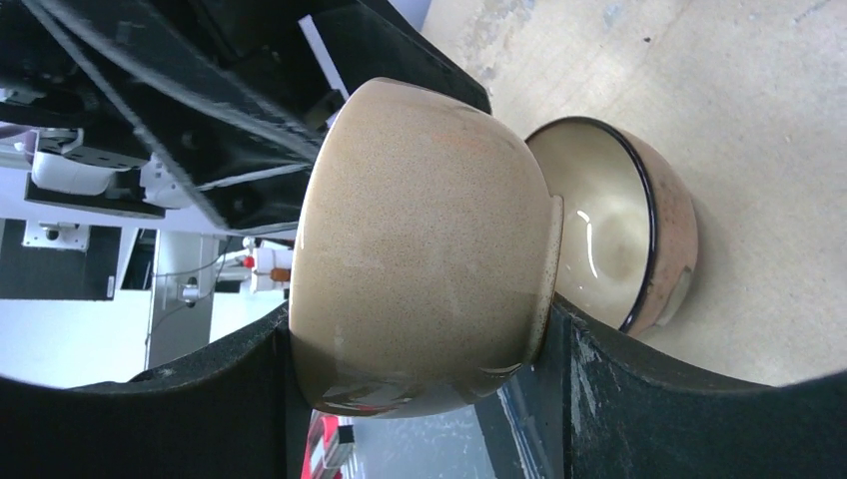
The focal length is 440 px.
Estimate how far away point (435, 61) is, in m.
0.168
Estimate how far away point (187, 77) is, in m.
0.122
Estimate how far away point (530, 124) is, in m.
0.357
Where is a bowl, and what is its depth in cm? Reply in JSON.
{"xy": [627, 259], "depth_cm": 25.8}
